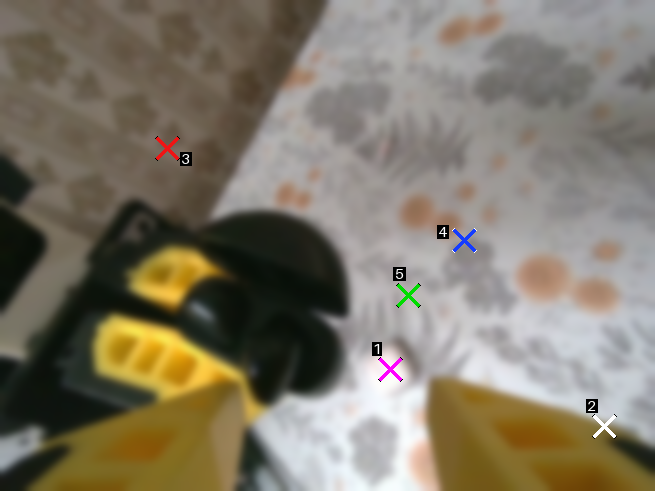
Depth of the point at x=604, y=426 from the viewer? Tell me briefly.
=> The depth is 6.7 cm.
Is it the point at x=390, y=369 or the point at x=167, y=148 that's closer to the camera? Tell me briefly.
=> The point at x=390, y=369 is closer to the camera.
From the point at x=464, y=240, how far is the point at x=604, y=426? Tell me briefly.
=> 34.8 cm
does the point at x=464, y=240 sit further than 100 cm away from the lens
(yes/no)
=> No.
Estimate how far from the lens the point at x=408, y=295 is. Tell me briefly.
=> That's 42.0 cm.
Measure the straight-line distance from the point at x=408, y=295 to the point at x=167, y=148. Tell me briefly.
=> Estimated: 48.5 cm.
